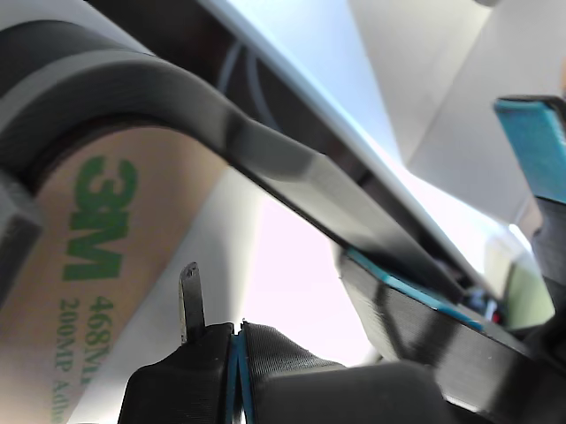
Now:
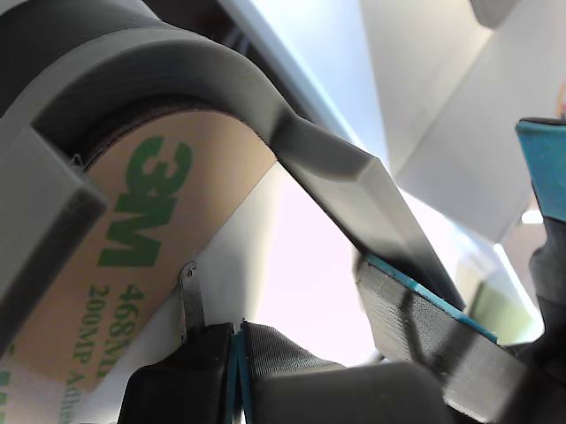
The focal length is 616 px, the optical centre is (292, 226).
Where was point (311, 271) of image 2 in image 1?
[289, 269]
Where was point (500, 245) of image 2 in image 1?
[515, 225]
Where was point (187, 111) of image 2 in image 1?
[127, 130]
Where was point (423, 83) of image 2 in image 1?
[425, 68]
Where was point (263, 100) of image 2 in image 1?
[211, 108]
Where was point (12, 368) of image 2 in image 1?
out of view
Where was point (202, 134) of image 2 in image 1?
[145, 149]
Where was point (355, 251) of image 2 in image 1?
[337, 246]
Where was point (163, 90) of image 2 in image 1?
[106, 112]
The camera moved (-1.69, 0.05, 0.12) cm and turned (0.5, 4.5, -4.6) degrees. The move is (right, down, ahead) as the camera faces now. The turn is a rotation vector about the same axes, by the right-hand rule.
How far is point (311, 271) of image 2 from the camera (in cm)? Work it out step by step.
In image 1: (289, 269)
Lens distortion: small
Corrected for the turn = (289, 269) rotated by (-0.5, -4.5, 4.6) degrees = (237, 272)
Disparity in x = 237 − 311 = -74 px
Pixels from centre = 237 − 292 = -55 px
Depth = (focal length × move right − pixels from centre × move ahead) ÷ disparity = (616 × (-1.69) − (-55) × 0.12) ÷ (-74) = (-1041.04 − (-6.6)) ÷ (-74) = -1034.44 ÷ (-74) = 14.0 cm
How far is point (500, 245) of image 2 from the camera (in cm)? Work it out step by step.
In image 1: (515, 225)
Lens distortion: too large to triangulate
Estimated depth ≈ 29.4 cm
